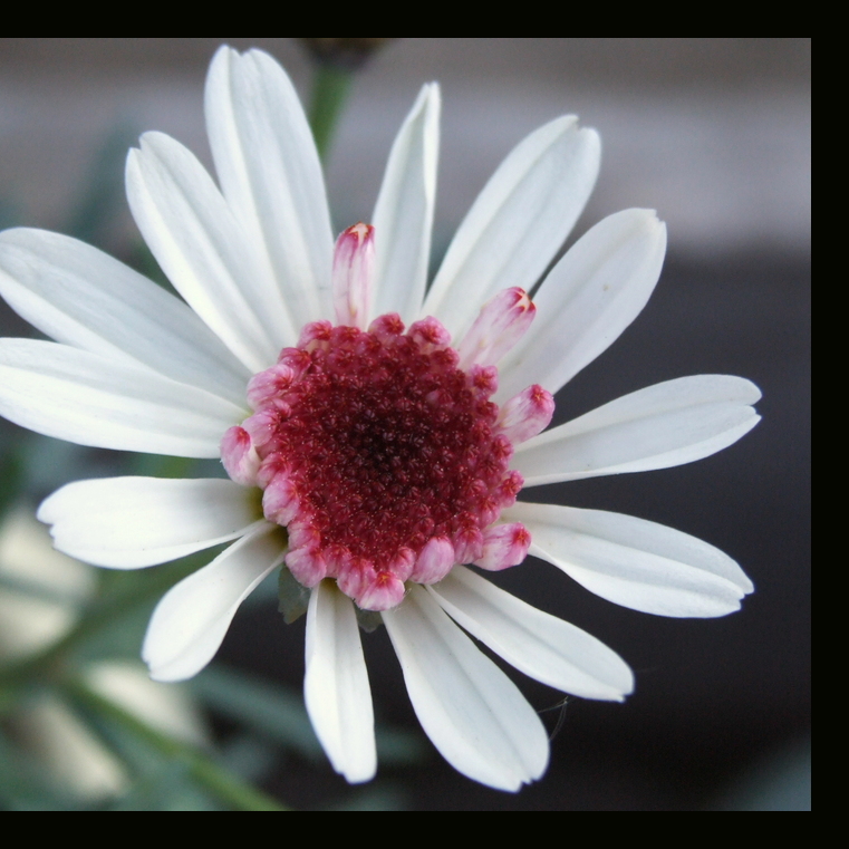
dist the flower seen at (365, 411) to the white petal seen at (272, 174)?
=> about 1.5 cm
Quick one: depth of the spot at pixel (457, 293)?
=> about 9.2 cm
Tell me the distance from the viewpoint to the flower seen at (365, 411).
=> about 9.4 cm
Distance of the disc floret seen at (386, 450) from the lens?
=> about 9.4 cm
